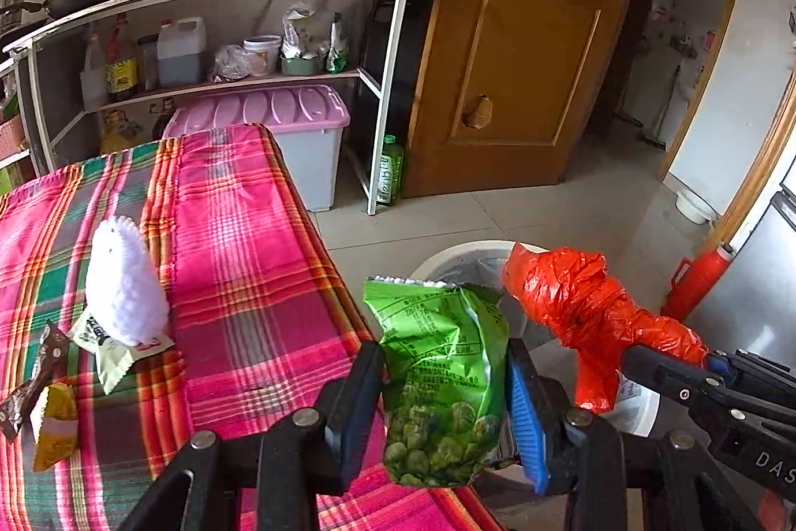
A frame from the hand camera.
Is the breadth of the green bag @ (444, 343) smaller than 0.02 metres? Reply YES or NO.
NO.
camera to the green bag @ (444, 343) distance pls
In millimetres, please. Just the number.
106
